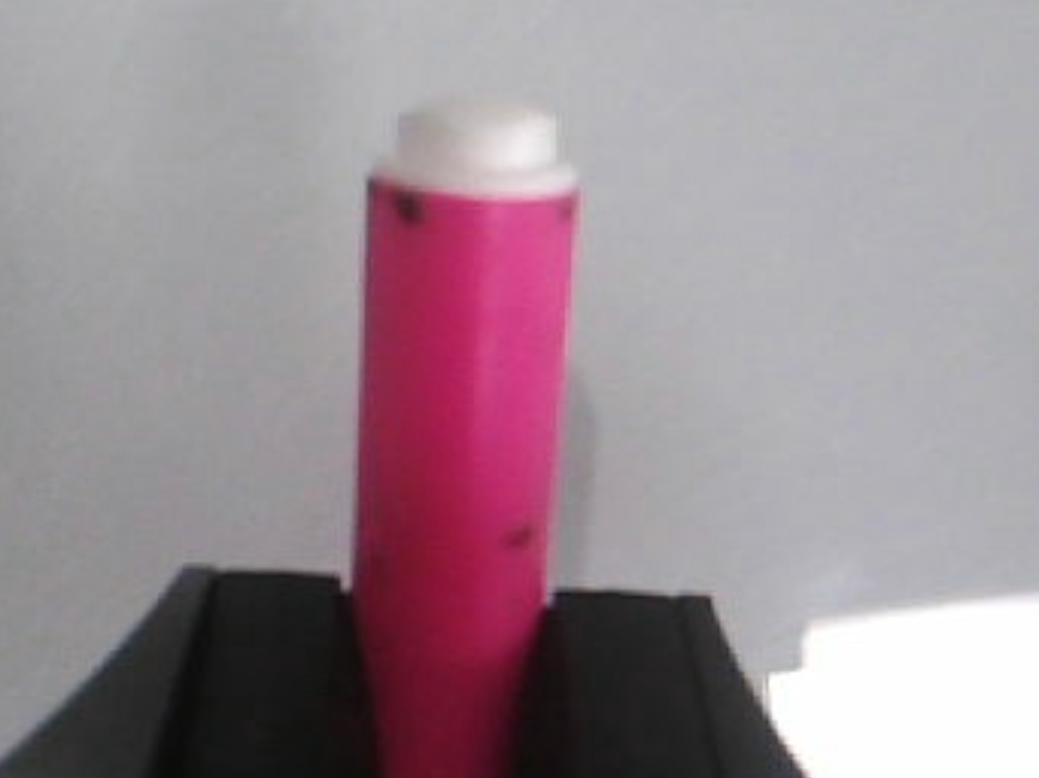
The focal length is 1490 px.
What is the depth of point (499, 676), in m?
0.11
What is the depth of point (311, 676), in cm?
10.2
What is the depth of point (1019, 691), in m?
0.17
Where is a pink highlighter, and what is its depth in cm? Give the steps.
Position in the image: (466, 524)
Edge pixels: (359, 630), (532, 637)
Size in the image = √((532 - 359)² + (637 - 630)²) = 173 px
True size ≈ 1.2 cm
Depth = focal length · true size / size in the image = 1490 · 1.2 / 173 = 10.3 cm
